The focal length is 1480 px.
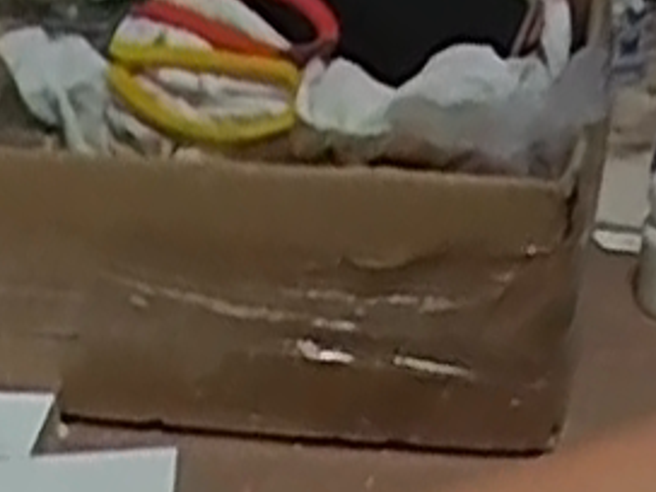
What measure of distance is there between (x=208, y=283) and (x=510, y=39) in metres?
0.216

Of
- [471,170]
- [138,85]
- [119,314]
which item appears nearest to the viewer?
[471,170]

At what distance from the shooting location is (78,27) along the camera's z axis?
71.2 cm

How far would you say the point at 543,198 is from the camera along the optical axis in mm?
540

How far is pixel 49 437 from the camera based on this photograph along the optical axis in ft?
2.048

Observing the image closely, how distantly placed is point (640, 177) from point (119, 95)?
0.315m

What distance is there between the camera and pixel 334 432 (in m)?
0.609

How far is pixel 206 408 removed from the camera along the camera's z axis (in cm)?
61.7

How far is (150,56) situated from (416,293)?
0.212 m

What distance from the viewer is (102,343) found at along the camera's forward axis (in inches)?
24.05

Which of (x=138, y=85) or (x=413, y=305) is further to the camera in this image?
(x=138, y=85)

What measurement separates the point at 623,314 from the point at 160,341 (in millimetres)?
227

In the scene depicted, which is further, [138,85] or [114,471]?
[138,85]

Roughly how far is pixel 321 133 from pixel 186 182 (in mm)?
110

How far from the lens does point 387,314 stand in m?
0.567

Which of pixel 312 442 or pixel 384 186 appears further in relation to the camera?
pixel 312 442

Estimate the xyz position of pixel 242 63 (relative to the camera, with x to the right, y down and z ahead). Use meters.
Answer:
(-0.039, -0.084, 0.694)

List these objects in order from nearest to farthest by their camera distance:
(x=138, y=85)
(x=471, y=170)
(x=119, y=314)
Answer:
(x=471, y=170) → (x=119, y=314) → (x=138, y=85)

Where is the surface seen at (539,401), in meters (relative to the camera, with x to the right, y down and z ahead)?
(0.085, 0.063, 0.590)

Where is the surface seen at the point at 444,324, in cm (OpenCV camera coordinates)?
(4.5, 3.0, 56.4)

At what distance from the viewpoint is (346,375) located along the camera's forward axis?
1.942 ft

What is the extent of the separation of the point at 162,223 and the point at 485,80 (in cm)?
15.6

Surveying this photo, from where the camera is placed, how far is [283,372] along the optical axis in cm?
59.9
